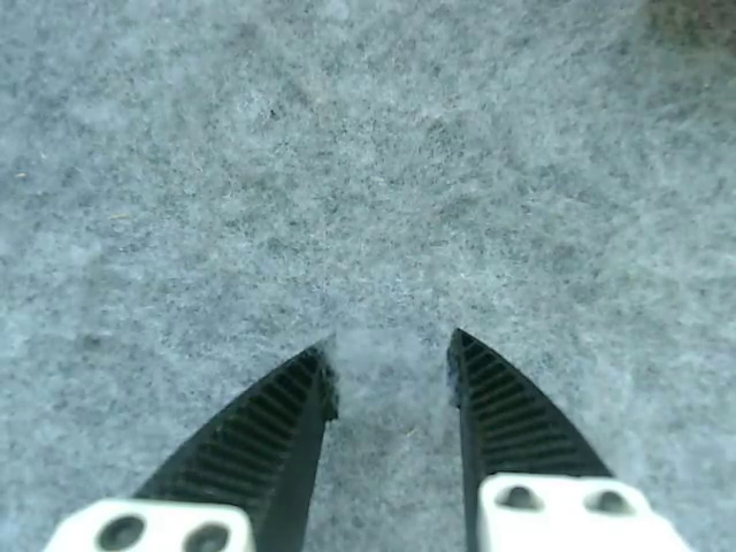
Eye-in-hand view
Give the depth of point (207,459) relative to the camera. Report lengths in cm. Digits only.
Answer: 8.7
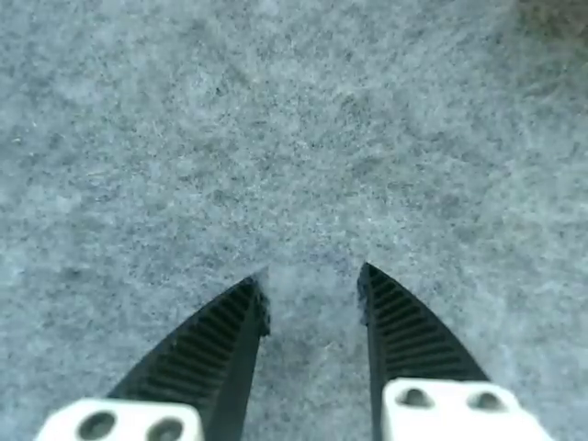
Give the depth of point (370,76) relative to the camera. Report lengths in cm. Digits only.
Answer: 13.3
